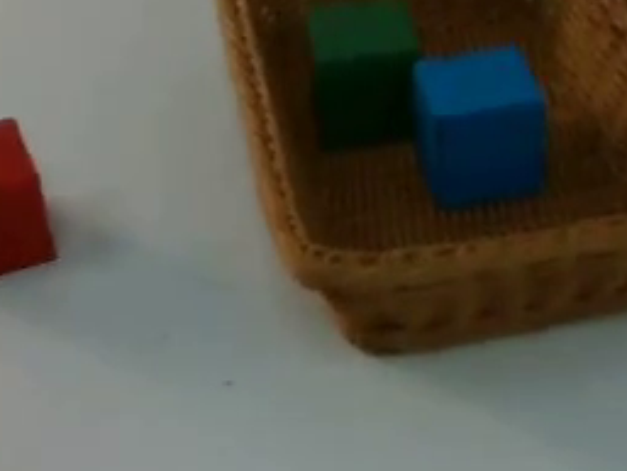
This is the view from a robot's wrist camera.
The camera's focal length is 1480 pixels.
Q: what depth is the basket at pixel 515,284 at
(Unit: cm)
A: About 59 cm
Q: what depth is pixel 586,186 at
(Unit: cm)
A: About 69 cm
Q: what depth is pixel 54,125 at
(Unit: cm)
A: About 77 cm
Q: what depth is pixel 167,220 at
(Unit: cm)
A: About 71 cm
Q: what depth is pixel 135,23 at
(Unit: cm)
A: About 85 cm
Q: what depth is pixel 569,362 at
(Unit: cm)
A: About 61 cm
Q: nearer the camera? pixel 535,430 or pixel 240,211
A: Pixel 535,430
